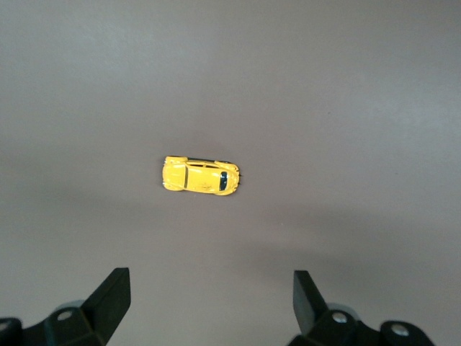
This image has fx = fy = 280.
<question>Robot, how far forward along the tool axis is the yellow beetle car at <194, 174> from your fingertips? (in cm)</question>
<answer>~21.1 cm</answer>
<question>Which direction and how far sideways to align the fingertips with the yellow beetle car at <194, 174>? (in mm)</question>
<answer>left: 37 mm</answer>
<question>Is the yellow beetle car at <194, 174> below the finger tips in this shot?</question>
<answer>no</answer>
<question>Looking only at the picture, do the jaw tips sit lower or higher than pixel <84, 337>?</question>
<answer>higher</answer>
